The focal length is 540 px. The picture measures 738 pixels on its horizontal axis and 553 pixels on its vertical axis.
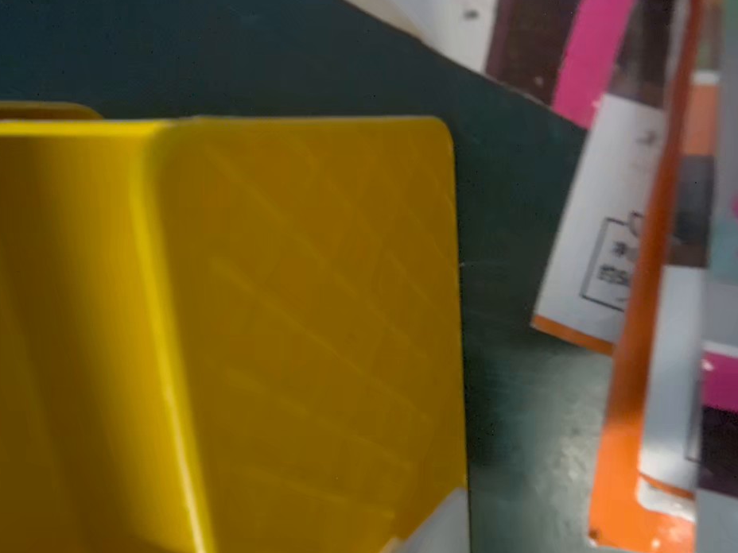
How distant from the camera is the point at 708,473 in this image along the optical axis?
80 millimetres

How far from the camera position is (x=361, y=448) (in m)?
0.100

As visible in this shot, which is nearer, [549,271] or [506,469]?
[549,271]

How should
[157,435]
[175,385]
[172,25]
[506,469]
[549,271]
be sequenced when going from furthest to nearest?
[157,435], [172,25], [506,469], [549,271], [175,385]

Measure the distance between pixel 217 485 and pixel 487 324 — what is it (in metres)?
0.068

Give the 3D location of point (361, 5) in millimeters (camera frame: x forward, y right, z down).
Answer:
(126, 0, -56)

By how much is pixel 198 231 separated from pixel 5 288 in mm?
173

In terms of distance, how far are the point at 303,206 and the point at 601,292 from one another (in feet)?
0.188

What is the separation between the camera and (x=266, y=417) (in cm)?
8.4

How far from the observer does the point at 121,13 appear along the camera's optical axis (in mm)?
180

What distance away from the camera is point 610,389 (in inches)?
3.72

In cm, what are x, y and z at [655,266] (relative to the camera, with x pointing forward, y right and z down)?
(8.7, 5.1, -0.2)

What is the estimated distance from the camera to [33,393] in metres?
0.229

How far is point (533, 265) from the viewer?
11.3 centimetres

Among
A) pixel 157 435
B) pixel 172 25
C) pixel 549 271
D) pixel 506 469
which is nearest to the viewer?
pixel 549 271

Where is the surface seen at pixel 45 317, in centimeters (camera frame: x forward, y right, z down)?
(21.8, -10.5, 1.4)

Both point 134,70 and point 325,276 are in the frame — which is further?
point 134,70

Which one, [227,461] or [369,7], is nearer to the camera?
[227,461]

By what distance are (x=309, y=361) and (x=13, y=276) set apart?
167 millimetres

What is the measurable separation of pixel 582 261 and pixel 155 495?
0.592 ft

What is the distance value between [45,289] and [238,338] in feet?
0.523

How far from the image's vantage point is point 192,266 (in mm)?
74

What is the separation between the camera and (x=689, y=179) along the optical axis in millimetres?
73
